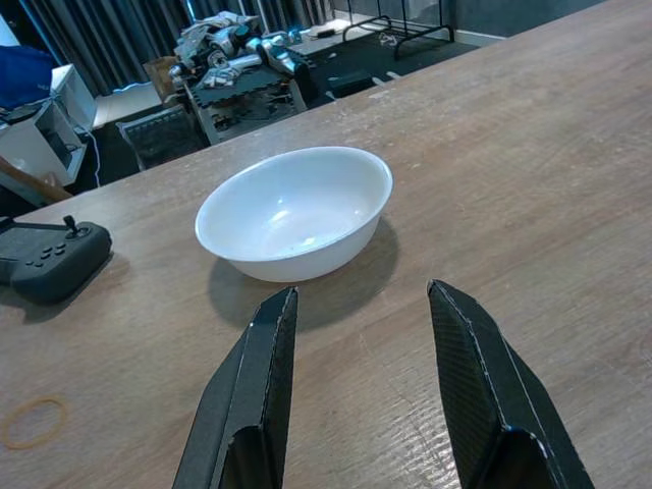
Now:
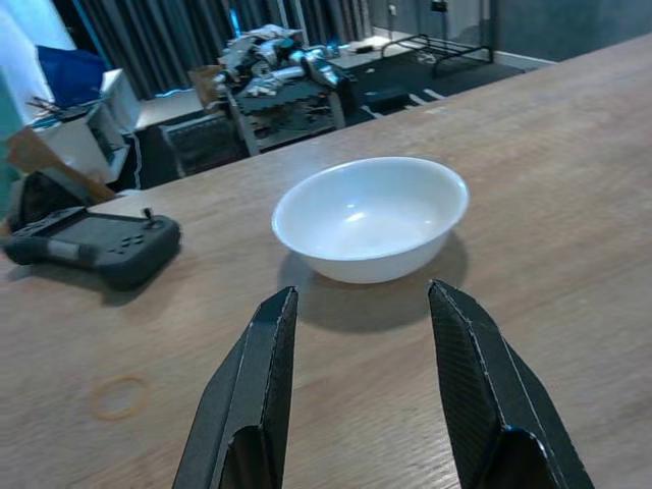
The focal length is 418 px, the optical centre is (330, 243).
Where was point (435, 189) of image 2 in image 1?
[365, 179]
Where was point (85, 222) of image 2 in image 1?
[8, 233]
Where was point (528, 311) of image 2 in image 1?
hidden
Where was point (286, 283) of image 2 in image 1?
[216, 286]
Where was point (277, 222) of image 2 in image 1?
[199, 226]
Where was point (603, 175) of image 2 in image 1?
[536, 154]
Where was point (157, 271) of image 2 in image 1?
[85, 281]
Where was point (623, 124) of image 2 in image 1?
[559, 100]
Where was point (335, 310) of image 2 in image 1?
hidden
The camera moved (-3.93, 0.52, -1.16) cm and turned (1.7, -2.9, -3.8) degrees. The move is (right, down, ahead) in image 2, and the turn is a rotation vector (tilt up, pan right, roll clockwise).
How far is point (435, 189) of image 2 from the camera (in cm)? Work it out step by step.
In image 1: (365, 179)
Lens distortion: small
With the camera's turn undone = (365, 179) rotated by (-1.7, 2.9, 3.8) degrees = (390, 194)
Disparity in x = 390 - 435 = -45 px
Pixels from centre = 390 - 330 = 60 px
Depth = (focal length * move right - pixels from centre * move ahead) / disparity = (418 * (-3.93) - 60 * (-1.16)) / (-45) = (-1642.74 - (-69.6)) / (-45) = -1573.14 / (-45) = 35.0 cm
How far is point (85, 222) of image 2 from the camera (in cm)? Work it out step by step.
In image 1: (8, 233)
Lens distortion: small
With the camera's turn undone = (8, 233) rotated by (-1.7, 2.9, 3.8) degrees = (42, 226)
Disparity in x = 42 - 85 = -43 px
Pixels from centre = 42 - 330 = -288 px
Depth = (focal length * move right - pixels from centre * move ahead) / disparity = (418 * (-3.93) - (-288) * (-1.16)) / (-43) = (-1642.74 - 334.08) / (-43) = -1976.82 / (-43) = 46.0 cm
